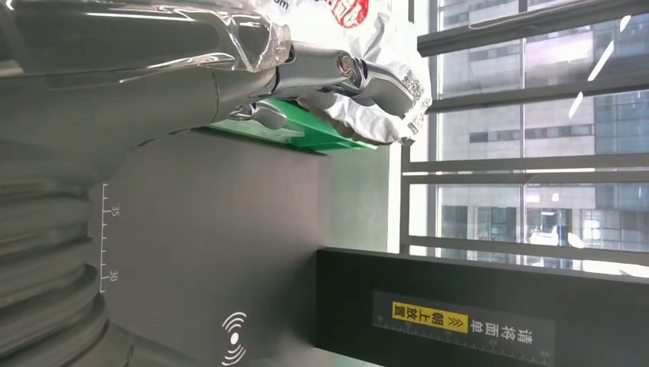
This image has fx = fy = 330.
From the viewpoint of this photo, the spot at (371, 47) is 10.4 inches away.
